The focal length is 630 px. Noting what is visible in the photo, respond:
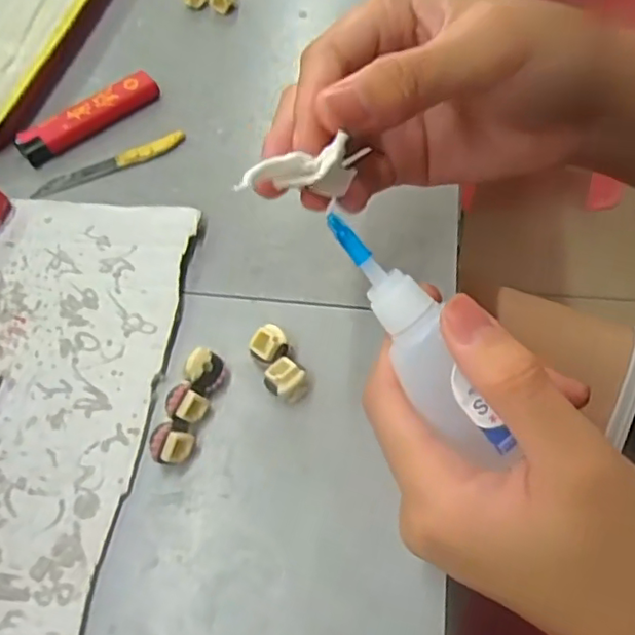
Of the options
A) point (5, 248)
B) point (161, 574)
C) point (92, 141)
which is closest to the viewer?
point (161, 574)

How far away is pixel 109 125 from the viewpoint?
333 millimetres

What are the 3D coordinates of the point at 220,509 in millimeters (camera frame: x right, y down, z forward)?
(-36, 71, 232)

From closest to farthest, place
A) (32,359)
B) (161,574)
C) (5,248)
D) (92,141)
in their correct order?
(161,574) → (32,359) → (5,248) → (92,141)

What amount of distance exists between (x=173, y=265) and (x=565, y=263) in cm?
25.8

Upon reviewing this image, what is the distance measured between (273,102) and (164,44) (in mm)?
82

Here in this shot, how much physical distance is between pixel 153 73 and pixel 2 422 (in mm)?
213

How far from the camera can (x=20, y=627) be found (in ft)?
0.69

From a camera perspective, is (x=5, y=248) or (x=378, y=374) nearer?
(x=378, y=374)

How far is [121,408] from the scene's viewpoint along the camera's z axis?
0.821 feet

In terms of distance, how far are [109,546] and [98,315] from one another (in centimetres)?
9.8

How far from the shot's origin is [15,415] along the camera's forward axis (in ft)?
0.82

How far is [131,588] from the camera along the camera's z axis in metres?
0.22

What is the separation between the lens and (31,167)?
1.051 feet

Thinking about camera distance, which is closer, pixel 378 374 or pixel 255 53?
pixel 378 374

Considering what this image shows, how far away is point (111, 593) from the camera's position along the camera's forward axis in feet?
0.72

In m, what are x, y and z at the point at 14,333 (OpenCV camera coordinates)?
(-0.131, 0.007, 0.271)

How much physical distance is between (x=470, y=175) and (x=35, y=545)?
0.700ft

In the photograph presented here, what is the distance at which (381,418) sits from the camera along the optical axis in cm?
19.2

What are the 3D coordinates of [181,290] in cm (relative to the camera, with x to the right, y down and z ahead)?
(-6.0, -1.2, 27.8)

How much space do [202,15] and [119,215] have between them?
159mm

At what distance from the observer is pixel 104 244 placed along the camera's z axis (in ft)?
0.96

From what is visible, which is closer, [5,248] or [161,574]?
[161,574]
